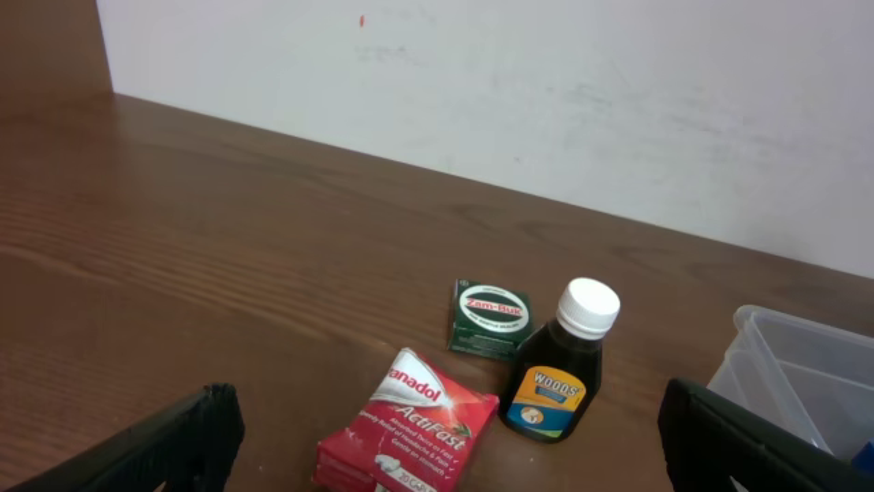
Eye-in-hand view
In the camera image, if the gripper moves a little to the left, is it moving toward or away from the white cap at [587, 312]?
Answer: Away from.
Relative to the white cap at [587, 312], is the camera's pointing error a rightward one?
Answer: No.
